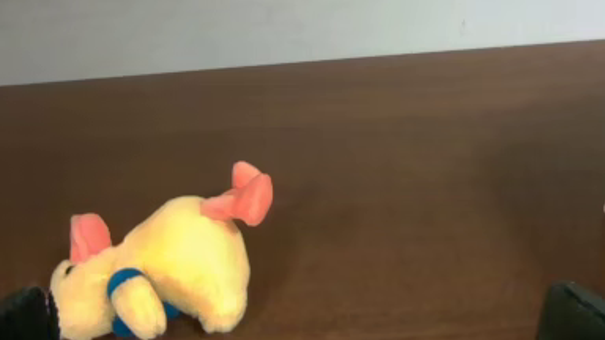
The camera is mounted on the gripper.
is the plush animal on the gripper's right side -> No
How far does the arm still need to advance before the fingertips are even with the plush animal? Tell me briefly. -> The plush animal: 0.152 meters.
